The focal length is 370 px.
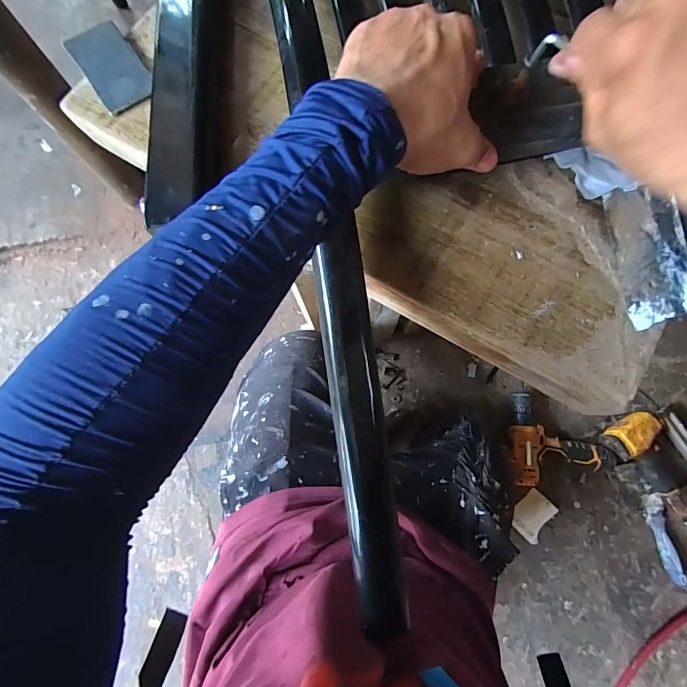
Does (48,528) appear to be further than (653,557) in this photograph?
No

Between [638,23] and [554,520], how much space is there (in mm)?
806

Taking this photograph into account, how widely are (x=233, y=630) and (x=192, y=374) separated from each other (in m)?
0.373

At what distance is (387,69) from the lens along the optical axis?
19.9 centimetres

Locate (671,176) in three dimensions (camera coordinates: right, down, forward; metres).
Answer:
(0.180, -0.092, 0.196)

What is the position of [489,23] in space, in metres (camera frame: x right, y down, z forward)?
(0.141, -0.309, 0.351)

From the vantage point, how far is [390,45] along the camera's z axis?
8.42 inches

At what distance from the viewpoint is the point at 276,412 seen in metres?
0.506

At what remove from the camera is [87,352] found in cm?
14.8

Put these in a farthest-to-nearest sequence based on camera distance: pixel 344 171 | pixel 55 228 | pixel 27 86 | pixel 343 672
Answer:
pixel 55 228 > pixel 27 86 > pixel 343 672 > pixel 344 171

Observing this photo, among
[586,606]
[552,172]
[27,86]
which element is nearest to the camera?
[552,172]

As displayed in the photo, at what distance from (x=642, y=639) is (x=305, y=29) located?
1085 millimetres

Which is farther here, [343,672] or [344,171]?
[343,672]

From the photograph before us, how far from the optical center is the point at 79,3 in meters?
1.058

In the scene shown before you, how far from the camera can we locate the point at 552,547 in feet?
2.378

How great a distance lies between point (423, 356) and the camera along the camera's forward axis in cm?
81.6

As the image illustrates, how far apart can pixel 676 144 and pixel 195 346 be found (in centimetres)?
26.2

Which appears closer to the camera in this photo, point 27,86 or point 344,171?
point 344,171

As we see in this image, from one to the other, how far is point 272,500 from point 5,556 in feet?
1.131

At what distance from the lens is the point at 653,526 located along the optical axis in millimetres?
714

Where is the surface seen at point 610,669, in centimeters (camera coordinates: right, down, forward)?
(49.5, 60.4, 67.6)

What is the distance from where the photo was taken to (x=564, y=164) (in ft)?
1.133

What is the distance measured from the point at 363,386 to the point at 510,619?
0.704 m
